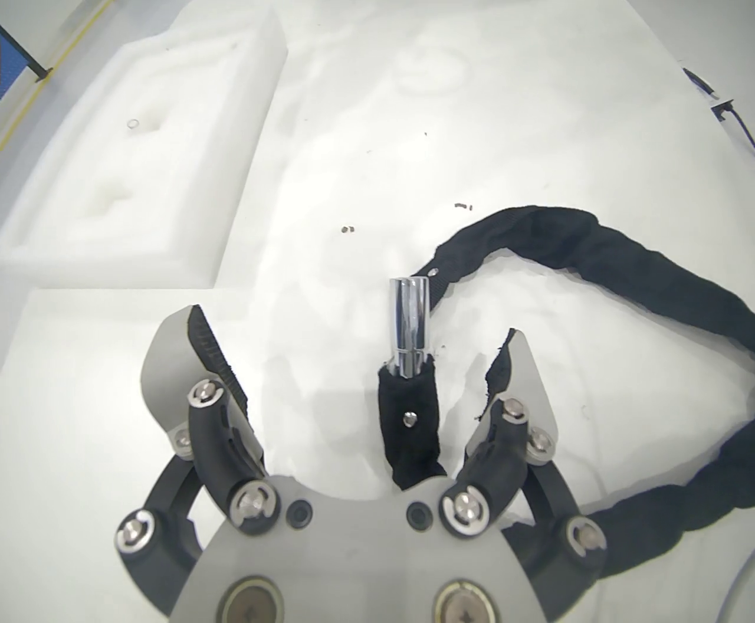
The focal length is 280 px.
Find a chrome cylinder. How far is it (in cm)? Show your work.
Position in the image: (410, 292)
Edges: (409, 377), (410, 277)
Span in the image = √((410 − 409)² + (377 − 277)²) = 100 px
Real span ≈ 4.8 cm
Depth = focal length × real span ÷ span in the image = 280 × 4.8 ÷ 100 = 13.4 cm
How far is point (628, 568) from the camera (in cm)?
9.7
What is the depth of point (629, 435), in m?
0.13
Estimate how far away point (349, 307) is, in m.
0.18
